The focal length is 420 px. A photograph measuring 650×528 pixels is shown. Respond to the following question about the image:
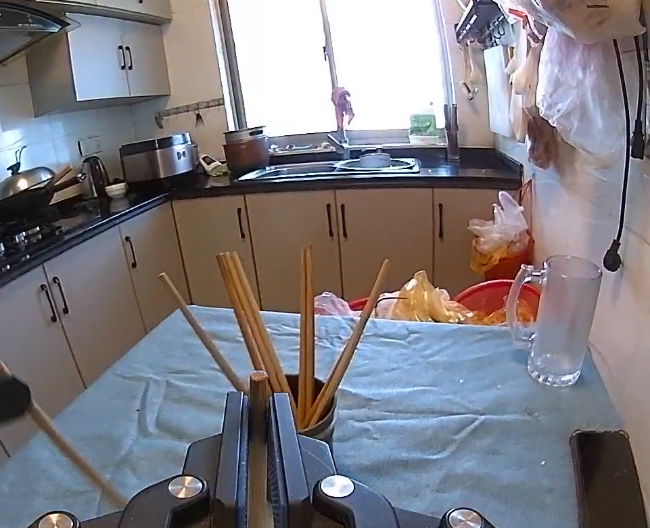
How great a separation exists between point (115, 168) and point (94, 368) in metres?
1.223

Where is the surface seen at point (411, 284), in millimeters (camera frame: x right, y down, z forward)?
(201, 44, 946)

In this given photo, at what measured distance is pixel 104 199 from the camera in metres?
1.727

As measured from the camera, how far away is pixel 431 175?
4.863ft

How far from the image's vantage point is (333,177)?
155.5 centimetres

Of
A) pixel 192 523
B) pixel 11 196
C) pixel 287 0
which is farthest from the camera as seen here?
pixel 287 0

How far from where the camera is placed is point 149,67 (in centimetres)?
188.7

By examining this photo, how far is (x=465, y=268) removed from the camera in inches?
60.74

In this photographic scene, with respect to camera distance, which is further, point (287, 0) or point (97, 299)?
point (287, 0)

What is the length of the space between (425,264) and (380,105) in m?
0.915

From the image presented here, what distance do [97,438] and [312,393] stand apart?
27.9cm

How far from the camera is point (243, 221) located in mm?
1681

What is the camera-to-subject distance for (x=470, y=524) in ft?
0.213

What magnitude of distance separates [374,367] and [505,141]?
1428 mm

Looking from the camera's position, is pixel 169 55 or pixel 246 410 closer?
pixel 246 410

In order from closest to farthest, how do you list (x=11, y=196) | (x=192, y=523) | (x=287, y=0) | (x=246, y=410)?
(x=192, y=523)
(x=246, y=410)
(x=11, y=196)
(x=287, y=0)

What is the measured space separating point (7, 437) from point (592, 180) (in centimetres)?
162.1

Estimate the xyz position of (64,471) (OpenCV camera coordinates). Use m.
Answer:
(-0.280, 0.229, 0.349)

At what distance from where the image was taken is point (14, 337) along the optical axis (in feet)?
3.007

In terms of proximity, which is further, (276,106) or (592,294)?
(276,106)

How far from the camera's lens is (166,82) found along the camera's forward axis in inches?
80.57

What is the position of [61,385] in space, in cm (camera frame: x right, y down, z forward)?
(-83.1, 38.2, 108.8)

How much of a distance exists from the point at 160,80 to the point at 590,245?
212.5 centimetres
